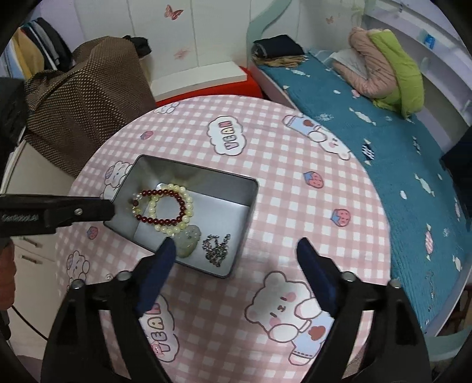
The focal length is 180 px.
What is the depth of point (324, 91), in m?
0.84
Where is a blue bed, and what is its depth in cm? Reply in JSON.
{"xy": [383, 141], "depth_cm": 65.8}
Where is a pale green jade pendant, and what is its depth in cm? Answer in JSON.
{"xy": [188, 240], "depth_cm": 20.3}
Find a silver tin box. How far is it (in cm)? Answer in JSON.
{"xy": [242, 206], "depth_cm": 22.7}
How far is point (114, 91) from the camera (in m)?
0.49
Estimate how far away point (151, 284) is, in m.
0.07
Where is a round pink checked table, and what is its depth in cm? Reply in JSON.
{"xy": [295, 206], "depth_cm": 22.5}
